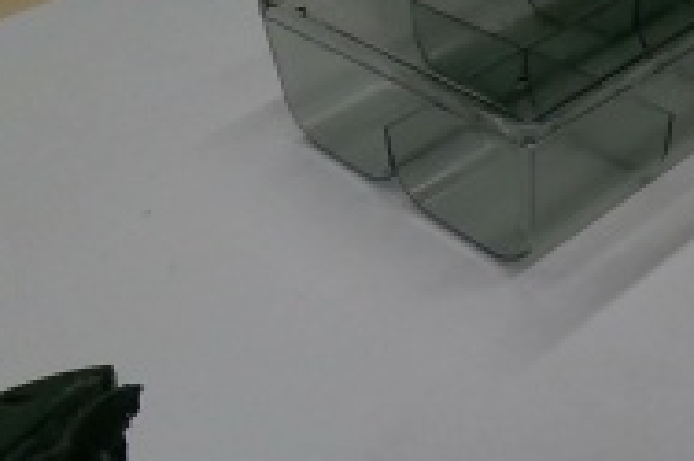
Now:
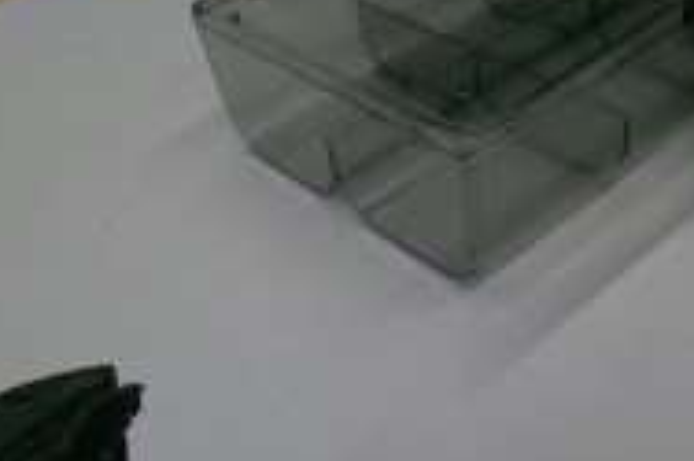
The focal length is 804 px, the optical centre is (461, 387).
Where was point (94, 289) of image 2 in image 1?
[158, 263]
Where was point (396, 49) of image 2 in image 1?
[448, 47]
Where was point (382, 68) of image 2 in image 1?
[431, 65]
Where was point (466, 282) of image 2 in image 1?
[515, 265]
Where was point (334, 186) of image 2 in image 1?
[388, 173]
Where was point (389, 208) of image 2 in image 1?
[443, 194]
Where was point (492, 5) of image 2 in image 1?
[537, 10]
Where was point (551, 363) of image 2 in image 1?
[596, 341]
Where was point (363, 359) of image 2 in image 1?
[417, 334]
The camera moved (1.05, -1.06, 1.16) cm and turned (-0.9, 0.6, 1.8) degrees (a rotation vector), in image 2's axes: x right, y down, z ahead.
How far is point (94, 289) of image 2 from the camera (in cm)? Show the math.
In image 1: (158, 263)
Lens distortion: small
Without the rotation = (158, 263) rotated by (0.9, -0.6, -1.8) degrees = (144, 259)
Parallax in x = 144 - 94 = 50 px
Pixels from centre = 144 - 461 = -317 px
Depth = (focal length * move right - pixels from centre * move ahead) / parallax = (804 * 1.05 - (-317) * 1.16) / 50 = (844.2 - (-367.72)) / 50 = 1211.92 / 50 = 24.2 cm
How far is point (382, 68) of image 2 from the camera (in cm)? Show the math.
In image 1: (431, 65)
Lens distortion: small
Without the rotation = (431, 65) rotated by (0.9, -0.6, -1.8) degrees = (412, 51)
Parallax in x = 412 - 382 = 30 px
Pixels from centre = 412 - 461 = -49 px
Depth = (focal length * move right - pixels from centre * move ahead) / parallax = (804 * 1.05 - (-49) * 1.16) / 30 = (844.2 - (-56.84)) / 30 = 901.04 / 30 = 30.0 cm
